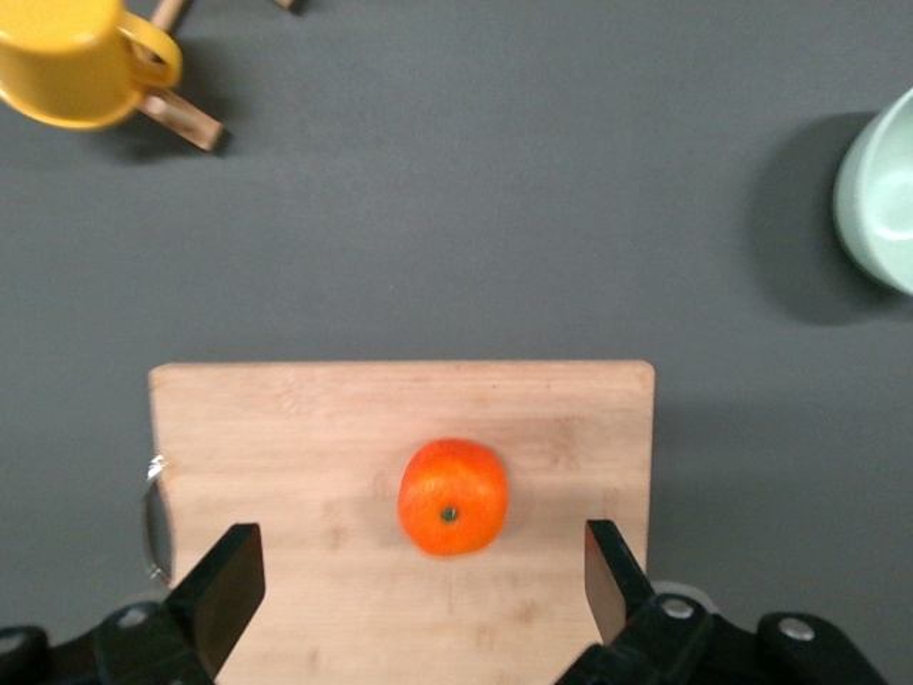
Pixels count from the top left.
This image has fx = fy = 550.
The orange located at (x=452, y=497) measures 0.07 meters across.
